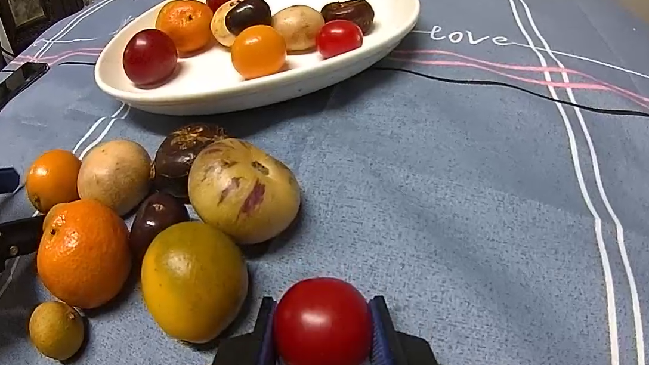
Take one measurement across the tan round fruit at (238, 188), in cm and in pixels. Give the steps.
True size ≈ 4.5 cm
Edges: (194, 161), (291, 222)
Size in pixels = √((291 - 194)² + (222 - 161)²) = 115 px
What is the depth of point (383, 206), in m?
0.154
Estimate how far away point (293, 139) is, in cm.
18.7
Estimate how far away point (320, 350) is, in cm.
9.8
